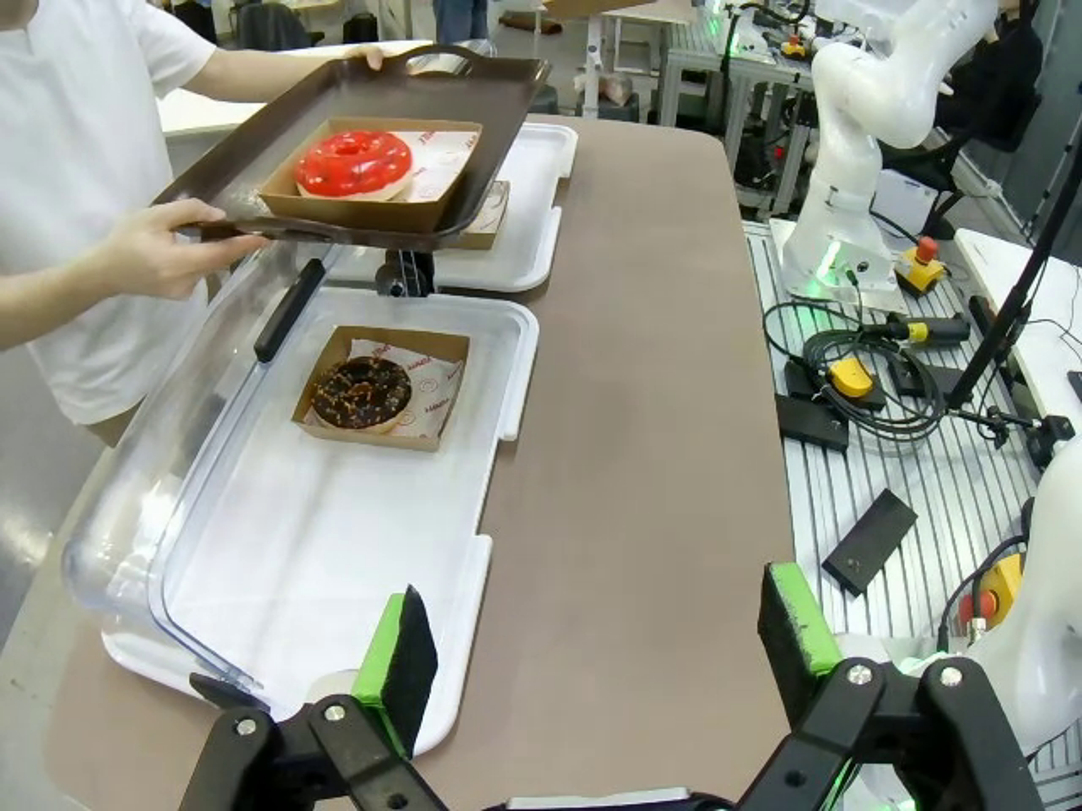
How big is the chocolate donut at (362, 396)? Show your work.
Physical size: about 9.0 cm
Edges: (315, 388), (410, 397)
Size in the image = sqrt((410 - 315)^2 + (397 - 388)^2) = 95 px
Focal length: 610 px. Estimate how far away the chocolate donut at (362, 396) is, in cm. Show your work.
Depth = focal length * physical size / size in the image = 610 * 9.0 / 95 = 57.8 cm
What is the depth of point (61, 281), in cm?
38.5
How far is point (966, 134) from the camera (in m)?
2.053
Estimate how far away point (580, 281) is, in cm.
71.1
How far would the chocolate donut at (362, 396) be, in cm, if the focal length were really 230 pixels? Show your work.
Depth = focal length * physical size / size in the image = 230 * 9.0 / 95 = 21.8 cm
